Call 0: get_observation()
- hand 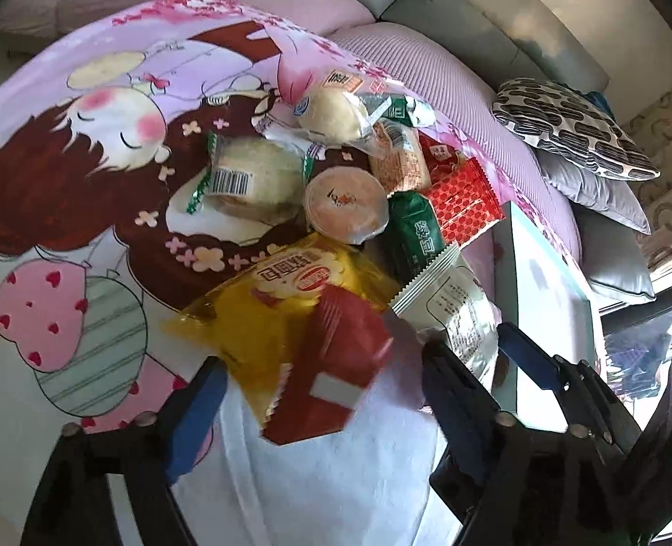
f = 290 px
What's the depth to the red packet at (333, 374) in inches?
3.7 in

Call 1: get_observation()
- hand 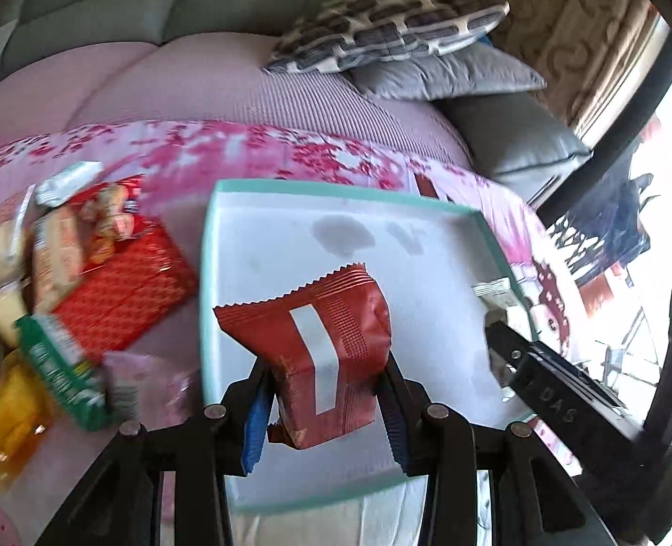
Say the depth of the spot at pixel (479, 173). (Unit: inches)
18.7 in

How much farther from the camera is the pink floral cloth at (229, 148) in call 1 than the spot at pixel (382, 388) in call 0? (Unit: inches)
4.4 in

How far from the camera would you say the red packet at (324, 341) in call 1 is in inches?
3.5 in

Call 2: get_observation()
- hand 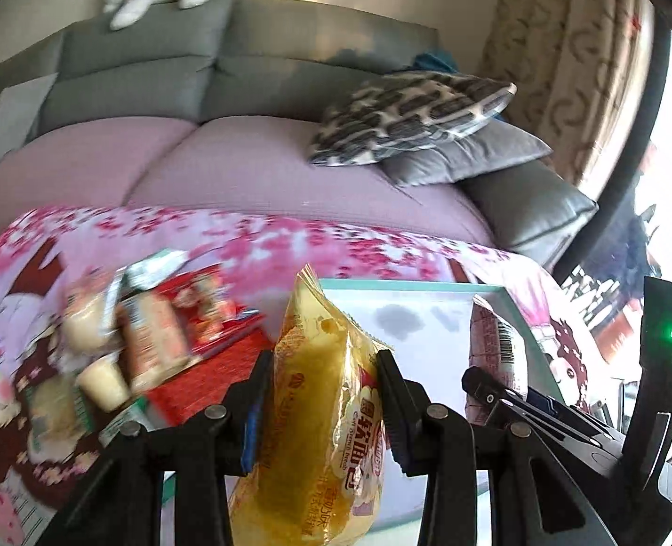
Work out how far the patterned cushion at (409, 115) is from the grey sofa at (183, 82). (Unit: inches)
29.3 in

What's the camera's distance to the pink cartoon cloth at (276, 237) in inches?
14.3 in

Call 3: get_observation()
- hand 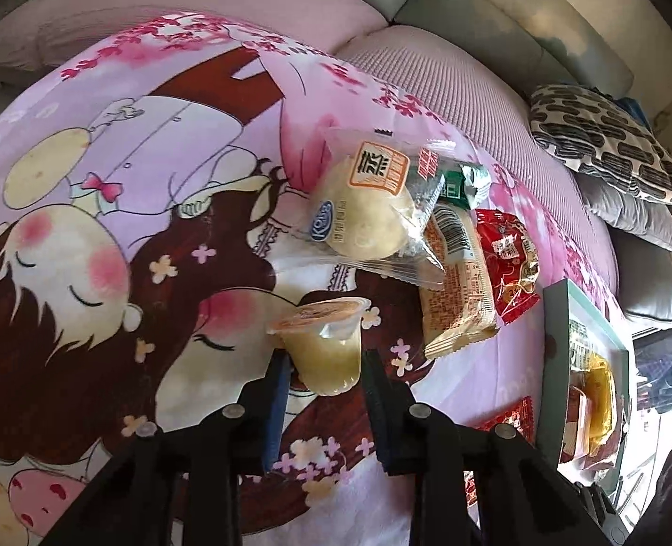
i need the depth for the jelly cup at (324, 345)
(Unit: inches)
4.4 in

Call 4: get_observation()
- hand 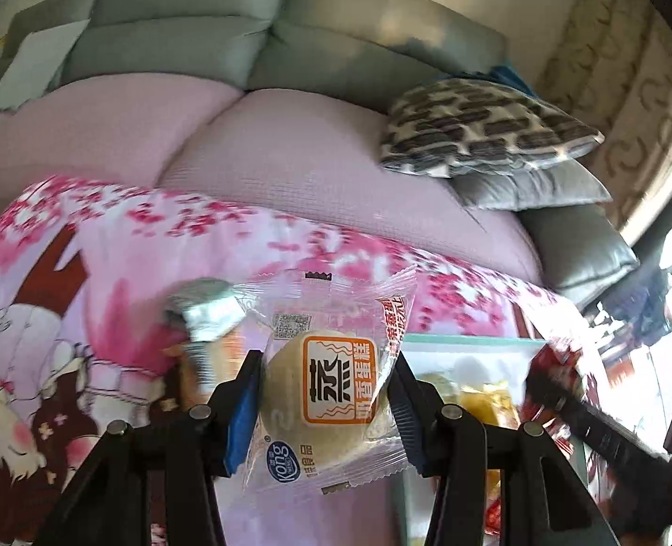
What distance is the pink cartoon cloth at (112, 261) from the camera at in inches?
8.6 in

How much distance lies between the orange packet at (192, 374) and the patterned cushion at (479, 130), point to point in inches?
20.6 in

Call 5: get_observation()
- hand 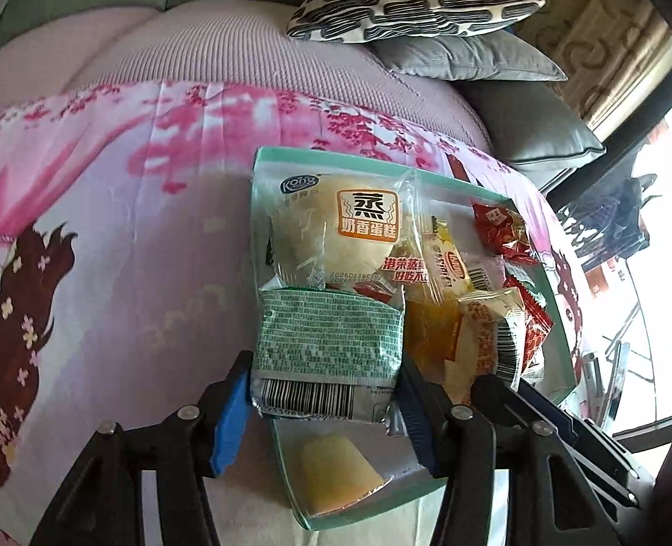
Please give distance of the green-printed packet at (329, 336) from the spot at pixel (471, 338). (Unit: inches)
3.0 in

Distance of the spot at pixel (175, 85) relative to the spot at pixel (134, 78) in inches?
3.0 in

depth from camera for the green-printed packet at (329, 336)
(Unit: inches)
4.1 in

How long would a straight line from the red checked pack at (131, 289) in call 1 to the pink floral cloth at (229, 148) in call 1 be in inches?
7.4 in

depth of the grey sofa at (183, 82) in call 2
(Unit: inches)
27.3 in

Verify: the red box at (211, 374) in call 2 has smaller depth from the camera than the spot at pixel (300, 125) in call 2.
yes

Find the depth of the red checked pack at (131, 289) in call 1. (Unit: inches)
6.1 in

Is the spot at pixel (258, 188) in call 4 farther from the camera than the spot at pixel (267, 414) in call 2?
yes

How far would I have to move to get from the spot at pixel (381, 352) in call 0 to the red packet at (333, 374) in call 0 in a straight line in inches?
0.8 in

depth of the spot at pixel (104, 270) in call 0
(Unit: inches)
4.4 in

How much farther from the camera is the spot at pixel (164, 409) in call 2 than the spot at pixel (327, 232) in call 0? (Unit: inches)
0.9 in

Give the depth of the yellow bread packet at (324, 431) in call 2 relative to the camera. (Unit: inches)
3.1 in

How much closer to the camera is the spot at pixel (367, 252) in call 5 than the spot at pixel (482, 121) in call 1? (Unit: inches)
13.5 in

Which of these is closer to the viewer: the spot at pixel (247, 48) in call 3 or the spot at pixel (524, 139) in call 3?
the spot at pixel (247, 48) in call 3

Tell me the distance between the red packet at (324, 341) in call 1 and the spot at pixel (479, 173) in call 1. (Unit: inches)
20.4 in

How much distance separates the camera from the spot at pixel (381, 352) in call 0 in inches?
3.9 in

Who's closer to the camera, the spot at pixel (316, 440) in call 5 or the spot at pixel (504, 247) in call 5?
the spot at pixel (316, 440) in call 5

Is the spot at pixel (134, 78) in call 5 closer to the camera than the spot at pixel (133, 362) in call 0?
no

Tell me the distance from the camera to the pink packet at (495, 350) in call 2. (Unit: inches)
6.6 in

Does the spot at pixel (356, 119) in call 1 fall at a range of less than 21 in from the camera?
yes

